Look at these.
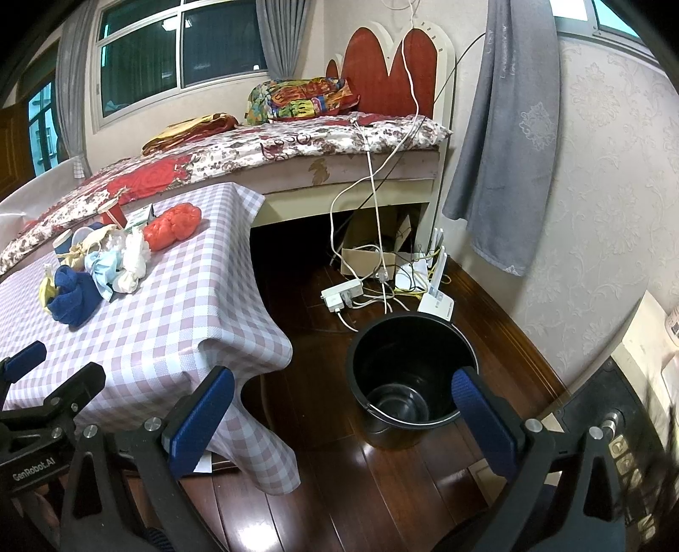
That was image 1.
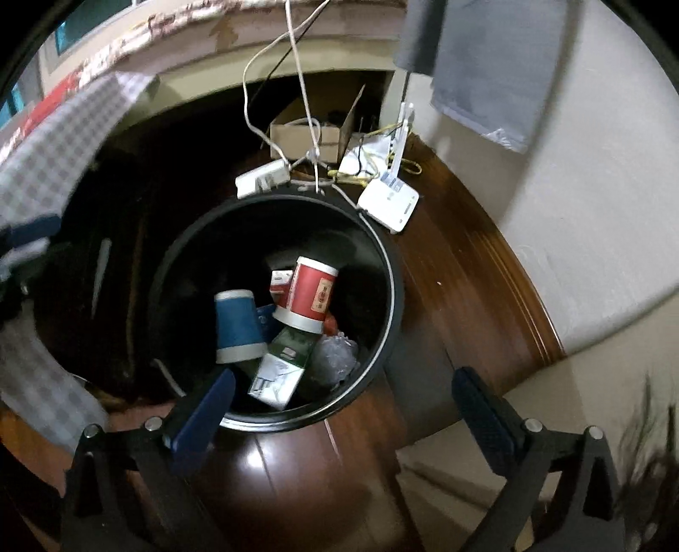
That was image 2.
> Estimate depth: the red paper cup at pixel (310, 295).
Roughly 30.7 cm
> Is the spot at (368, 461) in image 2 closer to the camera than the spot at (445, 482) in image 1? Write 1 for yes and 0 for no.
1
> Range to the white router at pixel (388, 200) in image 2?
Roughly 54.5 cm
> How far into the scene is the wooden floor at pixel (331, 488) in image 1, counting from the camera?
Roughly 44.3 cm
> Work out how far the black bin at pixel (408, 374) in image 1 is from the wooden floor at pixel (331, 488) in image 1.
Roughly 32.3 cm
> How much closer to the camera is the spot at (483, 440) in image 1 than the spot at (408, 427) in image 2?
30.8 cm
